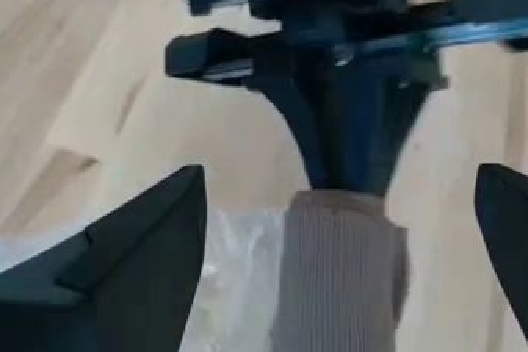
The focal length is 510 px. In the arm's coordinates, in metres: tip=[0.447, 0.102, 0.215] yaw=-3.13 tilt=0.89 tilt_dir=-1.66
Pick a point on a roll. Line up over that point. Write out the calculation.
Roll: at (336, 282)
Going straight down, the gripper lands at: (295, 280)
Offset right in the picture ≈ 0.014 m
Offset up in the picture ≈ -0.001 m
Picture right, in the arm's axes = (cos(yaw), sin(yaw)) = (cos(-3.13), sin(-3.13)) = (-1.000, -0.012)
Picture up, in the arm's axes = (-sin(yaw), cos(yaw)) = (0.012, -1.000)
Move = offset right × picture right + offset up × picture up = 0.014 × (-1.000, -0.012) + (-0.001) × (0.012, -1.000) = (-0.014, 0.001) m
New position = tip + move = (0.447, 0.102) + (-0.014, 0.001) = (0.433, 0.103) m
Distance to move = √((-0.014)² + 0.001²) = 0.014 m
Lined up to begin with (within 0.02 m)? 0.014 < 0.02, so yes
